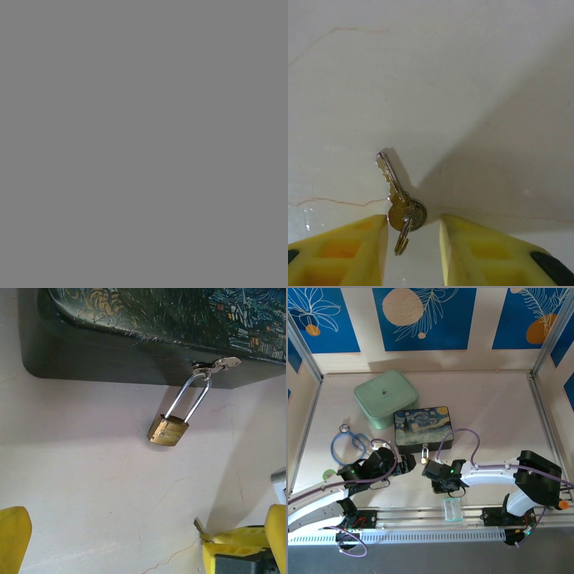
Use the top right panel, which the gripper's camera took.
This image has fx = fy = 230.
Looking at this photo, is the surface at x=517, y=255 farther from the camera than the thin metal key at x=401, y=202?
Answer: No.
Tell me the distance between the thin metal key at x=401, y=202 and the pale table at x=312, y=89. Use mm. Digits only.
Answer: 55
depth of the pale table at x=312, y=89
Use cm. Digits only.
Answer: 8.4
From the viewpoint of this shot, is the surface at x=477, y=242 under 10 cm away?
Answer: Yes.
